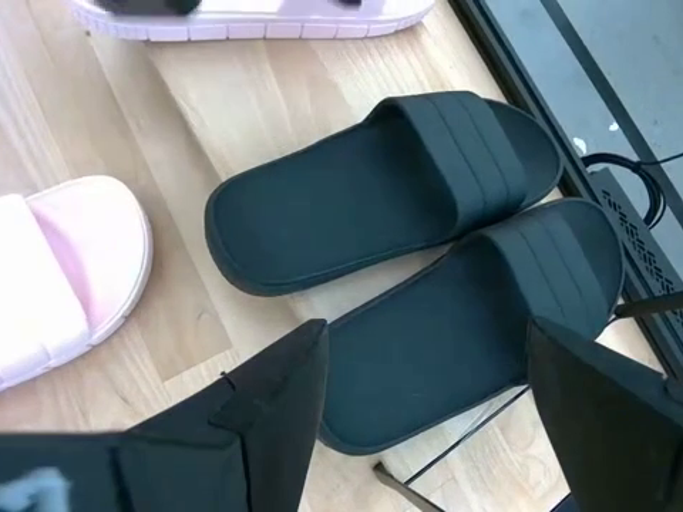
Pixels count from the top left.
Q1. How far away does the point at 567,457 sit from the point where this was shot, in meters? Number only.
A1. 0.084

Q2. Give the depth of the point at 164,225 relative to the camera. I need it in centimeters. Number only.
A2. 32.8

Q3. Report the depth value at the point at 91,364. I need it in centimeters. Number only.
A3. 29.8

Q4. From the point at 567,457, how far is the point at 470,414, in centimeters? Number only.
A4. 25.8

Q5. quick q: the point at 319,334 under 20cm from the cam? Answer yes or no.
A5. Yes.

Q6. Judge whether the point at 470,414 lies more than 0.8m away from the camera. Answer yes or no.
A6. No.

